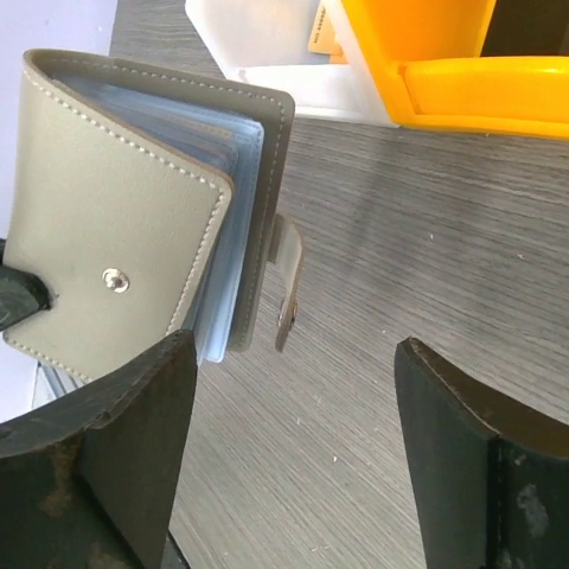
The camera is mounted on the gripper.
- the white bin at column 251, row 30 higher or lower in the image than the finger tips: higher
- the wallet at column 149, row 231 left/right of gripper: left
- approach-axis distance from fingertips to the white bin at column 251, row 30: 21 centimeters
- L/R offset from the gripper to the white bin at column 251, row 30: 3 centimeters to the left
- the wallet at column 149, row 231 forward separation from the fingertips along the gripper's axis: 3 centimeters
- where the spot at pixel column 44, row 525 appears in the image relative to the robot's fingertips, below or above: below
